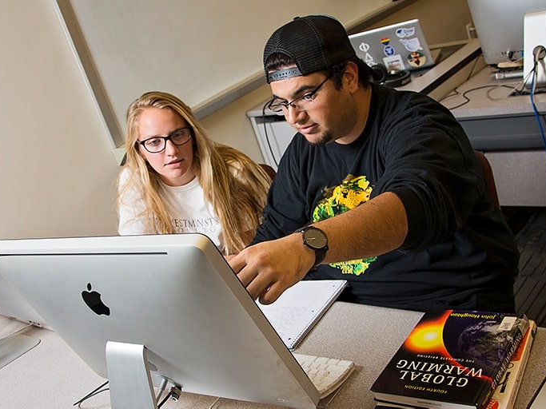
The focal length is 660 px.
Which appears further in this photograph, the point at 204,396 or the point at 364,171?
the point at 364,171

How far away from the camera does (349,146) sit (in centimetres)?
155

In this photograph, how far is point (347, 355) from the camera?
49.0 inches

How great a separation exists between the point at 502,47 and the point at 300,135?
1395 millimetres

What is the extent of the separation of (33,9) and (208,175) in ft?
3.21

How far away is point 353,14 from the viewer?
4029mm

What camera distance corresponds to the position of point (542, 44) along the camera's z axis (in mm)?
2513

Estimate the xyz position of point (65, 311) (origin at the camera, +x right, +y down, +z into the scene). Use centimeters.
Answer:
(-34, 17, 107)

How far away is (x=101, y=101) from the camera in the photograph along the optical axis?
8.58 feet

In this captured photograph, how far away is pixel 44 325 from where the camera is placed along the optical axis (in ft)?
5.76

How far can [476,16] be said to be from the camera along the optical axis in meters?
2.67

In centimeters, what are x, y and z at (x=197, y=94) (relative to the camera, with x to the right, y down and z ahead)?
(-35, -50, 304)

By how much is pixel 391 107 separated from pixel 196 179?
32.3 inches

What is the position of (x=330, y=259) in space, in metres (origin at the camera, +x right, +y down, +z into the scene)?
(0.09, 0.09, 1.04)

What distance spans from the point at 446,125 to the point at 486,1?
1.42 metres

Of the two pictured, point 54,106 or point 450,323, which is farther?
point 54,106

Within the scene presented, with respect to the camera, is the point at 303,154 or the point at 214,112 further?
the point at 214,112

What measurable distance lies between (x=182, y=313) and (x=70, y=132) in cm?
182

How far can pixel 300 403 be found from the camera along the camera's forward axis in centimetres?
102

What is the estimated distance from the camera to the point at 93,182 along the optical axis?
8.56 feet

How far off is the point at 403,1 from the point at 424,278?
3349 millimetres

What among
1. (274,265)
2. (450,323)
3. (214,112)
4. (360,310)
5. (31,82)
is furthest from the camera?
(214,112)

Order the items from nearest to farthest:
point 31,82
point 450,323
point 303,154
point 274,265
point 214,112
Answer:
point 274,265 < point 450,323 < point 303,154 < point 31,82 < point 214,112
